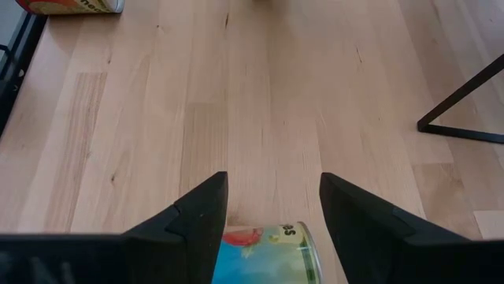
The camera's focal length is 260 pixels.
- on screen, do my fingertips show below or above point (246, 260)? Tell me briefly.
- The fingertips appear above point (246, 260) in the image.
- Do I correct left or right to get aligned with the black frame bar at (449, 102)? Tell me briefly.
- My answer: right.
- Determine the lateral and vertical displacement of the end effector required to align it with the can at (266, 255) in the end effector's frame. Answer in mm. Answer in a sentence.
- Shift it 1 millimeter left and 72 millimeters down.
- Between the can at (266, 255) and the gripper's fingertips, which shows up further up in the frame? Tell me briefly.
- The gripper's fingertips are further up in the frame.
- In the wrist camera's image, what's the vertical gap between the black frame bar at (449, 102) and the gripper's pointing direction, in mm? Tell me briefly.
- Target offset 7 millimeters up.
